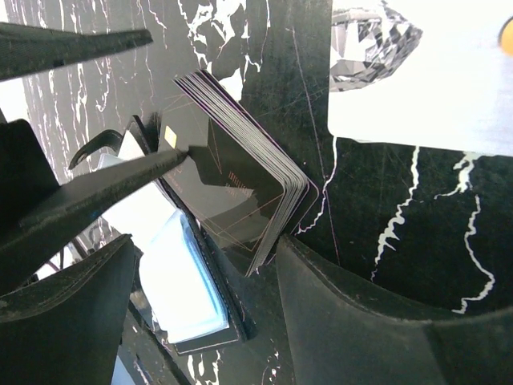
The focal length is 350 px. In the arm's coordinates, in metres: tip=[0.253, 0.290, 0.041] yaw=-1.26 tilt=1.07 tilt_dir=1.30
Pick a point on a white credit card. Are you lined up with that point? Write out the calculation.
White credit card: pixel (462, 99)
Where the gripper would land if lowered straight down: (226, 233)
Gap right in the image: about 0.080 m
Gap up in the image: about 0.065 m
Image right, in the arm's axes = (cos(yaw), sin(yaw)) = (cos(-1.26), sin(-1.26)) = (0.306, -0.952)
Image up, in the arm's axes = (-sin(yaw), cos(yaw)) = (0.952, 0.306)
Move = gap right * image right + gap up * image up = 0.080 * (0.306, -0.952) + 0.065 * (0.952, 0.306) = (0.086, -0.056) m
New position = tip + move = (0.253, 0.290) + (0.086, -0.056) = (0.339, 0.234) m
Length of the move = sqrt(0.086^2 + (-0.056)^2) = 0.103 m
Lined up (within 0.02 m)? 0.103 >= 0.02, so no
